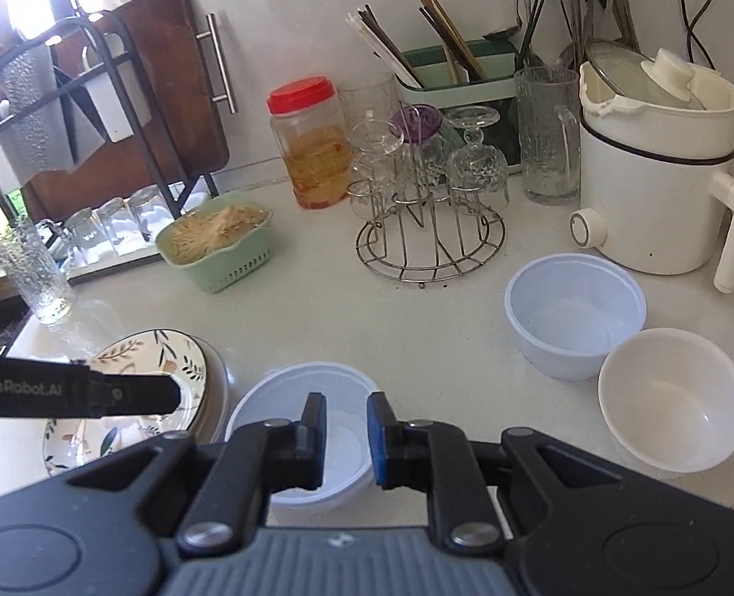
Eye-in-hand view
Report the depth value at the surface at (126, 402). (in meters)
Maybe 0.161 m.
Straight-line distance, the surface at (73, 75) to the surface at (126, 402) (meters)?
Best guess: 0.511 m.
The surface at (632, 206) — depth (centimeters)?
The depth is 36.0 cm.
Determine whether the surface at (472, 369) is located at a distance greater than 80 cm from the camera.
No.
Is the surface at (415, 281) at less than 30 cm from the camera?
No.
